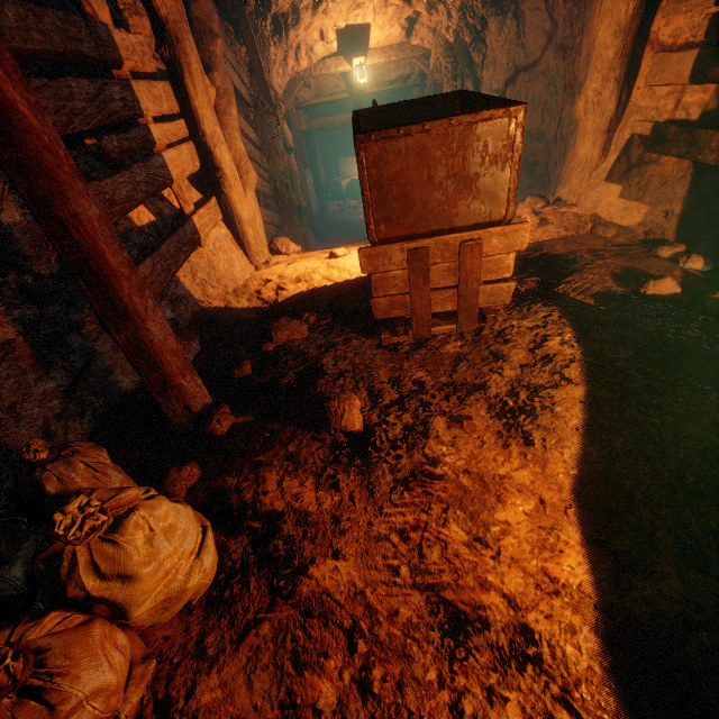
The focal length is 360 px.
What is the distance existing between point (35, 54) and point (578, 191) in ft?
16.1

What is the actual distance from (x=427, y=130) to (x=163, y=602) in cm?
276

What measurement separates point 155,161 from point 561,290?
142 inches

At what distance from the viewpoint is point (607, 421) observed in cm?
205

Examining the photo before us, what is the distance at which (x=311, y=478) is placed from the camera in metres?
2.07

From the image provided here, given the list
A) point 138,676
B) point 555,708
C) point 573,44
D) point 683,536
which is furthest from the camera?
point 573,44

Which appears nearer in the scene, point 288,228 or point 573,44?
point 573,44

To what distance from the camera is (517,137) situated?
7.20 ft

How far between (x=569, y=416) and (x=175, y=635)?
2.30 metres

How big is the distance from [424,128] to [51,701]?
2.96m

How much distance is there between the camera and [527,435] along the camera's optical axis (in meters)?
2.14

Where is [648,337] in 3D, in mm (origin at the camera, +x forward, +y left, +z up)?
(2502, -2013, 152)

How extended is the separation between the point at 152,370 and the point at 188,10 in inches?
168

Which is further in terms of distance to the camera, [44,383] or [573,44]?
[573,44]

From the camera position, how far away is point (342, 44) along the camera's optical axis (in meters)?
8.36

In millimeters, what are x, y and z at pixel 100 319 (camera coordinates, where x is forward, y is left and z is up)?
(2057, 1481, 228)

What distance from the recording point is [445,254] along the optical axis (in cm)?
256

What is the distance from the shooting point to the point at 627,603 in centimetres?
149

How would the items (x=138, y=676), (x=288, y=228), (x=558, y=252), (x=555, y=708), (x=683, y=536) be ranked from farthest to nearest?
1. (x=288, y=228)
2. (x=558, y=252)
3. (x=683, y=536)
4. (x=138, y=676)
5. (x=555, y=708)

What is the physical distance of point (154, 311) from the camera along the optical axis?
218 cm

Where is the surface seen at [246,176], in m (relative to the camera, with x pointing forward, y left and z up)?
(4.42, 1.39, 2.24)

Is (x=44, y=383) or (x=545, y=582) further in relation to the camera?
(x=44, y=383)

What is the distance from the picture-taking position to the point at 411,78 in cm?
1004
